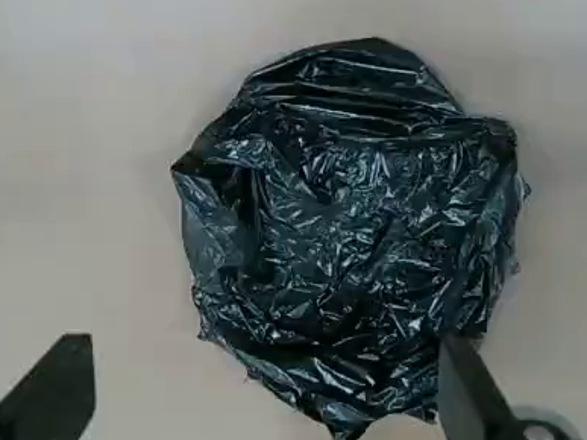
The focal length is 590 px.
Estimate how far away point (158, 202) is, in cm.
60.9
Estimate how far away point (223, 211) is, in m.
0.564
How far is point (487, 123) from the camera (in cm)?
53.9
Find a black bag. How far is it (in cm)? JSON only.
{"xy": [352, 238], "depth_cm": 59.9}
